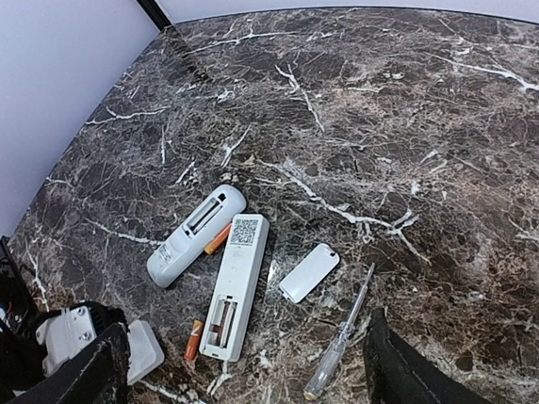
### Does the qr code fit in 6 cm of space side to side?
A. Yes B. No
A

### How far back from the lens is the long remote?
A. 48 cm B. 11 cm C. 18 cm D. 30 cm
D

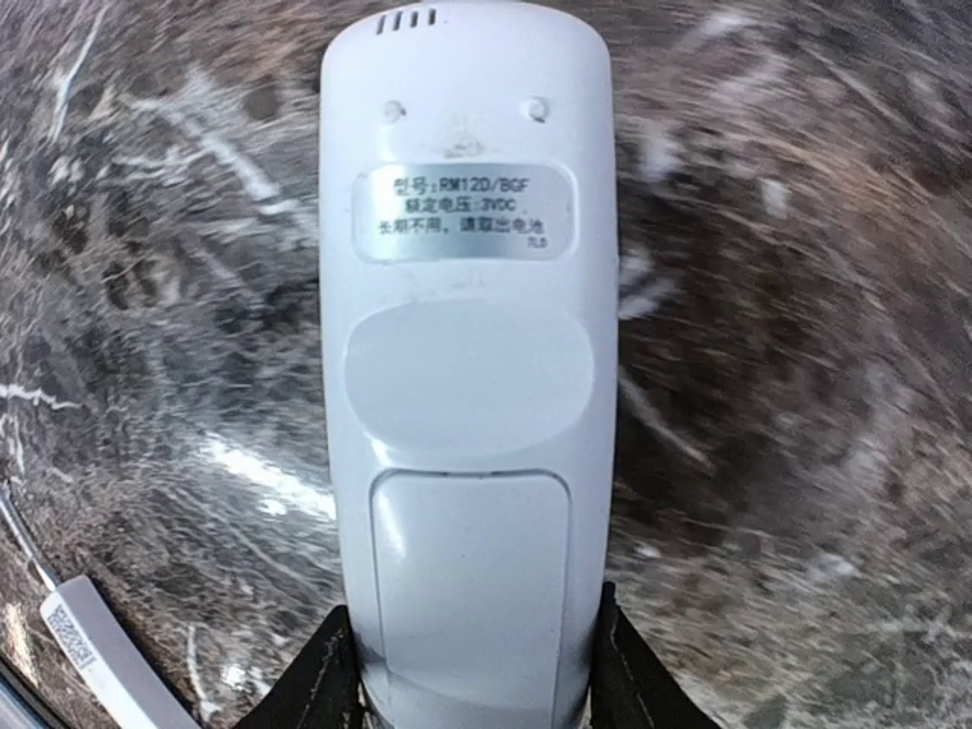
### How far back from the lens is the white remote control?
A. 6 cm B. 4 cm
A

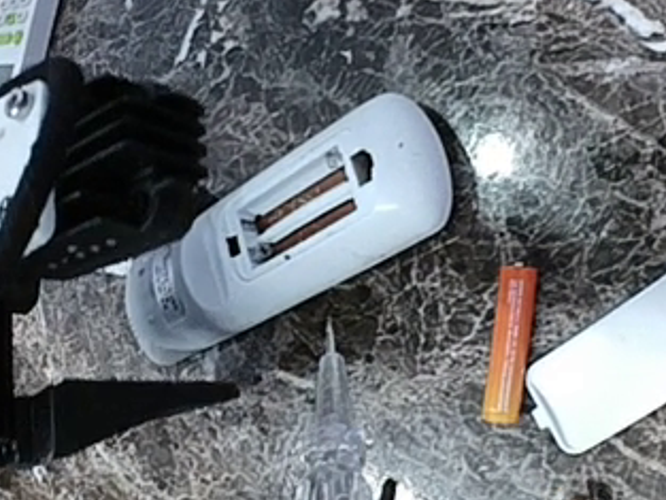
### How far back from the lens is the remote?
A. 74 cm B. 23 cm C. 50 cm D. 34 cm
B

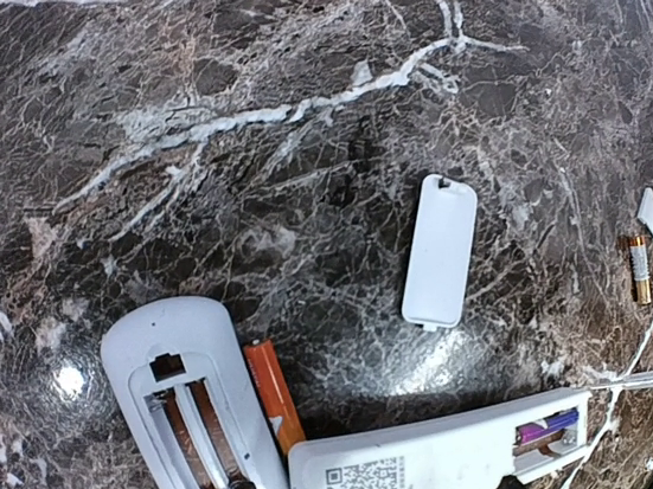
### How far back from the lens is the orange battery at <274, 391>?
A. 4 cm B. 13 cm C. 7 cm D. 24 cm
B

